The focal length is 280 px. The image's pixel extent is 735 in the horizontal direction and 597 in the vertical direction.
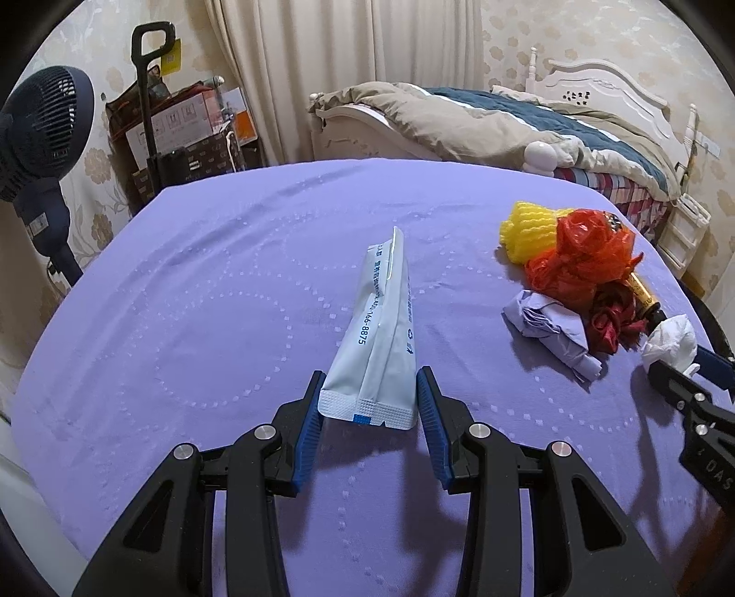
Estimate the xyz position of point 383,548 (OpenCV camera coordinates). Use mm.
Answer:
(5, 99, 85)

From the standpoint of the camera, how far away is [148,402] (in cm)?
12.9

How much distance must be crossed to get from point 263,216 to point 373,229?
0.392ft

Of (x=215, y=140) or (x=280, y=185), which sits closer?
(x=280, y=185)

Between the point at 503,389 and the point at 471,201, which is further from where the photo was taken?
the point at 471,201

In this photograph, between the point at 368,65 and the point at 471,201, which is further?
the point at 368,65

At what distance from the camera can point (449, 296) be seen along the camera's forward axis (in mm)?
180

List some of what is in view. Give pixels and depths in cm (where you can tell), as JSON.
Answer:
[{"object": "purple tablecloth", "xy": [220, 285], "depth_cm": 19.9}, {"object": "dark fan", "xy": [41, 133]}, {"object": "white printed packet", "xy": [381, 340], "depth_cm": 11.2}, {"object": "yellow foam net", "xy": [528, 229]}]

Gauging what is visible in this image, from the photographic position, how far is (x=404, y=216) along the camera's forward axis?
0.253m

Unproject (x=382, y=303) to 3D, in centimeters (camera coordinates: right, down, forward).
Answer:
(0.5, -0.2, 11.9)

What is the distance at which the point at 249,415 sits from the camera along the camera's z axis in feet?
0.423

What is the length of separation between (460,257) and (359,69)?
6.515ft

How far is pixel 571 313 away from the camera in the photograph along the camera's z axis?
0.139 meters

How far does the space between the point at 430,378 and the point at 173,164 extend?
0.833m

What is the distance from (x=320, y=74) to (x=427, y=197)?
1806 millimetres

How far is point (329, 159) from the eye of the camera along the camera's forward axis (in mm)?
1457

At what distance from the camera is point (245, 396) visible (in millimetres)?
136

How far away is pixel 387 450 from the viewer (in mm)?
117
